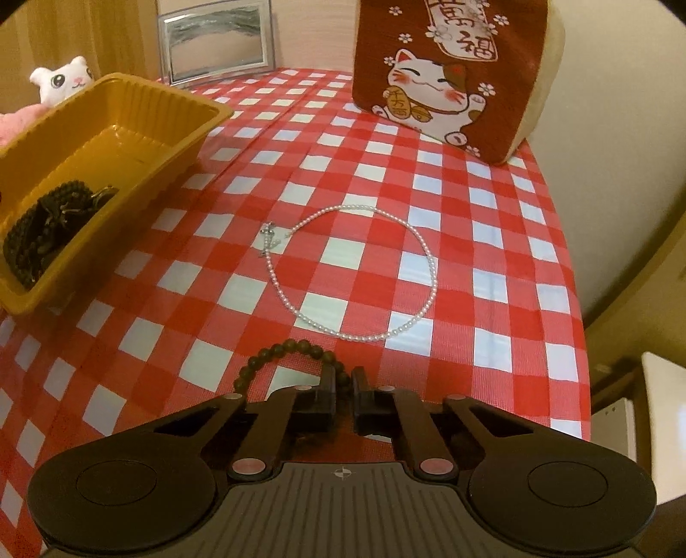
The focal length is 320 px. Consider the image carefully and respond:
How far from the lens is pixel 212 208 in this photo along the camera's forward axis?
258 millimetres

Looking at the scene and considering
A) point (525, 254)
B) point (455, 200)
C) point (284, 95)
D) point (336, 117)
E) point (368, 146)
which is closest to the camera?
point (525, 254)

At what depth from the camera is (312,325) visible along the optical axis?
0.635ft

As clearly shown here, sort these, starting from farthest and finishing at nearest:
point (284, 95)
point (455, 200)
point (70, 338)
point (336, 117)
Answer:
point (284, 95)
point (336, 117)
point (455, 200)
point (70, 338)

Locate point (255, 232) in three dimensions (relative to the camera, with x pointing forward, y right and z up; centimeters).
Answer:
(24.0, -6.8, 5.0)

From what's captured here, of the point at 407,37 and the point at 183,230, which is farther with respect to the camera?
the point at 407,37

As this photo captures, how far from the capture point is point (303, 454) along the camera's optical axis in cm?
14.7

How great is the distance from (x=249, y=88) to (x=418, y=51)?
0.310 meters

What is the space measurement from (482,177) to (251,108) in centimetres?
33.1

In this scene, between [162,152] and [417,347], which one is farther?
[162,152]

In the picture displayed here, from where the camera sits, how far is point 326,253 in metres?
0.230

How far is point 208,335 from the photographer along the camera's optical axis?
0.608 feet

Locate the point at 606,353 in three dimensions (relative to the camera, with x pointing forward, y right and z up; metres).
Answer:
(0.685, 0.769, -0.165)

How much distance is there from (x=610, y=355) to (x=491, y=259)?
82.6 centimetres

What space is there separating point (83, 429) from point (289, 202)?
235mm

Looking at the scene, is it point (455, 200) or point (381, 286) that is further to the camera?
point (455, 200)

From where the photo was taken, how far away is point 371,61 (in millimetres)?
330

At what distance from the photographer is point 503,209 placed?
10.75 inches

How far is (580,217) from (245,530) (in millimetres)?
837

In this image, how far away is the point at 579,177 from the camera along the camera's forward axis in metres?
0.524

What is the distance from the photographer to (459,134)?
0.323 metres

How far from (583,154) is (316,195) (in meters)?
0.609

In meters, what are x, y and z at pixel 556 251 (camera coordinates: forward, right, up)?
(0.243, 0.195, 0.042)
